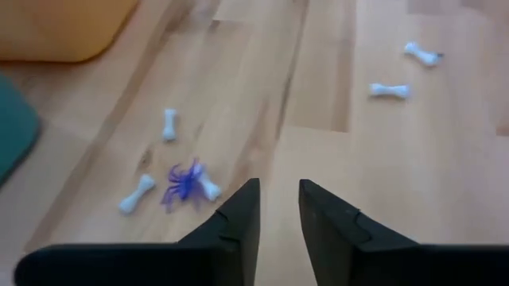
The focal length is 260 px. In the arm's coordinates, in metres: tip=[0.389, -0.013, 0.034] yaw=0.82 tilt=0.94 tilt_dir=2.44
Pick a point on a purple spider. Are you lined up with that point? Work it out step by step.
Purple spider: pixel (184, 183)
Spot straight below the gripper: (280, 219)
Error right in the picture ≈ -0.057 m
Error up in the picture ≈ 0.025 m
Picture right, in the arm's axes = (cos(yaw), sin(yaw)) = (cos(0.82), sin(0.82)) = (0.682, 0.731)
Picture up, in the arm's axes = (-sin(yaw), cos(yaw)) = (-0.731, 0.682)
Move = error right · picture right + error up · picture up = -0.057 · (0.682, 0.731) + 0.025 · (-0.731, 0.682) = (-0.057, -0.025) m
Target = tip + move = (0.389, -0.013) + (-0.057, -0.025) = (0.332, -0.038) m
Distance to move = √((-0.057)² + (-0.025)²) = 0.062 m
Lined up (within 0.02 m)? 0.062 ≥ 0.02, so no
